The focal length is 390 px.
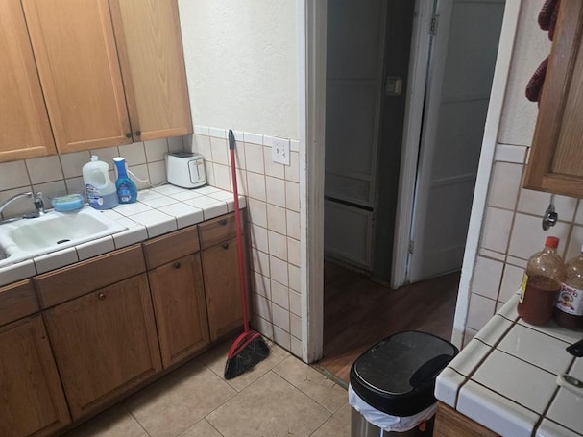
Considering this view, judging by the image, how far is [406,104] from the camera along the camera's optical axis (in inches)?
89.3

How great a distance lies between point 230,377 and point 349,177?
5.10ft

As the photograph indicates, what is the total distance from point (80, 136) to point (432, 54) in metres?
1.87

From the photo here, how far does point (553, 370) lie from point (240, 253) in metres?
1.44

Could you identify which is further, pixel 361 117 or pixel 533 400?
pixel 361 117

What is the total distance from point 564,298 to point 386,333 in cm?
138

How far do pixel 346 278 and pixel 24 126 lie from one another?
7.01 feet

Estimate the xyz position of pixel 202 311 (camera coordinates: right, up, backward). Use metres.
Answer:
(-0.46, -0.48, -1.99)

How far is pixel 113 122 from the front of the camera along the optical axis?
183 cm

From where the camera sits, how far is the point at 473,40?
2310mm

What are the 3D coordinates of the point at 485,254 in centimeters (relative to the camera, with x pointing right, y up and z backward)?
(60, -11, -120)

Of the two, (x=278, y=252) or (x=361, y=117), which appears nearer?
(x=278, y=252)

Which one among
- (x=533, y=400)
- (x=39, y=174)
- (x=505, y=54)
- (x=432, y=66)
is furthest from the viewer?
(x=432, y=66)

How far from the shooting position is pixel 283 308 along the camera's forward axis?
207 centimetres

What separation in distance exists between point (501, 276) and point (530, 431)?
1.77ft

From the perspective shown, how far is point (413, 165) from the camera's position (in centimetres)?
239

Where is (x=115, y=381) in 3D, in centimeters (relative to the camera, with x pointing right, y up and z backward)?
(-79, -74, -173)

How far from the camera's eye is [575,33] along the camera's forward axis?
2.35ft

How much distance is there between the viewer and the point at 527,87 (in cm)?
91

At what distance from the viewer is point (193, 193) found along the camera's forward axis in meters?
2.09

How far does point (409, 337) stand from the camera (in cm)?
147

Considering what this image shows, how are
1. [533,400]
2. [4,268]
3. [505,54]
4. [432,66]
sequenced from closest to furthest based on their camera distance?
[533,400] < [505,54] < [4,268] < [432,66]
